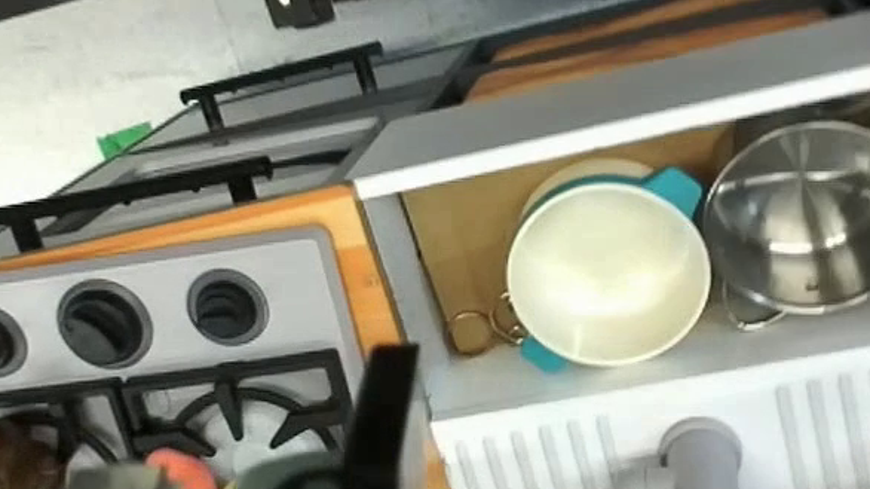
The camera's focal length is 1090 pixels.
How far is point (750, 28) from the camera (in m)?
0.86
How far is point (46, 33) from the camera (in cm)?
120.8
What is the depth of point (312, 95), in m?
1.04
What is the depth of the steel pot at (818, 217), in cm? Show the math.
Physical size ≈ 11.8 cm
Edges: (798, 122), (836, 310)
Size in pixels = sqrt((836 - 798)^2 + (310 - 122)^2) = 192 px
Distance from the camera = focal length * physical size / size in pixels = 1090 * 11.8 / 192 = 67.0 cm
